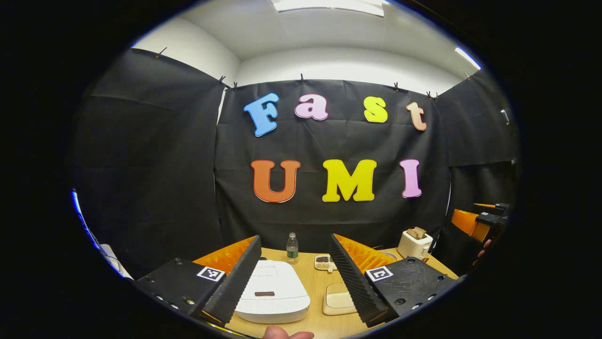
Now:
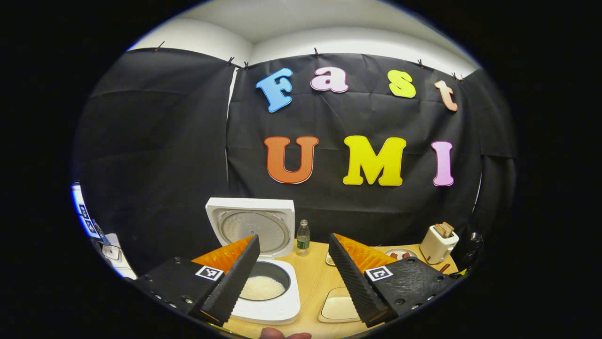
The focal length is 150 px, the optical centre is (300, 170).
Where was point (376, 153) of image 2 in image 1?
[350, 174]
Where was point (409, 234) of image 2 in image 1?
[384, 241]
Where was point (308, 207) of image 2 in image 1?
[292, 223]
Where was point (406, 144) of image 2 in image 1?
[377, 164]
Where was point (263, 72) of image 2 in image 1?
[251, 95]
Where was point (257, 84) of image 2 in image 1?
[245, 108]
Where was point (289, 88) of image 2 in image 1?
[274, 114]
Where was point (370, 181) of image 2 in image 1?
[346, 198]
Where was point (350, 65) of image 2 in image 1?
[331, 92]
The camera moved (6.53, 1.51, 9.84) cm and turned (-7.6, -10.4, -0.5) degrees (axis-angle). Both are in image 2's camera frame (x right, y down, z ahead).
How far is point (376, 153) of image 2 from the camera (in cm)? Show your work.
Match in image 1: (350, 174)
Lens distortion: too large to triangulate
Depth: about 70.1 cm
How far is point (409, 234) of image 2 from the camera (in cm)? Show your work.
Match in image 1: (384, 241)
Lens distortion: too large to triangulate
Depth: about 64.0 cm
